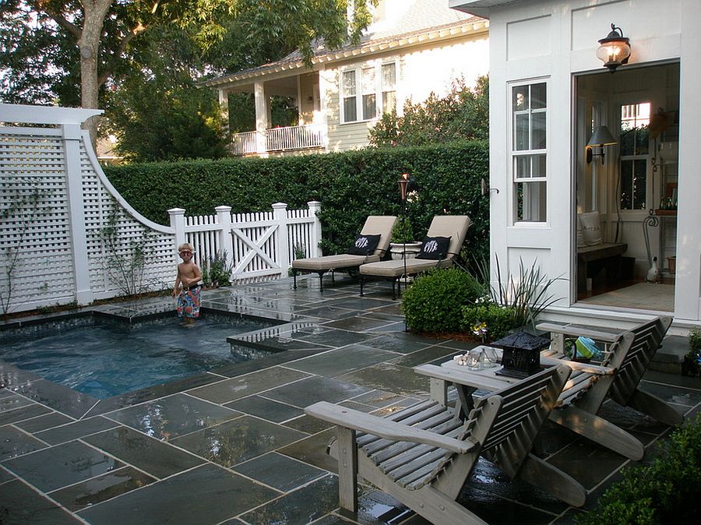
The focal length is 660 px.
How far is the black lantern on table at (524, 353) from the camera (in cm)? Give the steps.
Edge pixels: (491, 343), (549, 343)
Physical span ≈ 33.1 cm
Span in pixels = 549 − 491 = 58 px
Distance = focal length × physical span ÷ span in pixels = 660 × 33.1 ÷ 58 = 376.7 cm
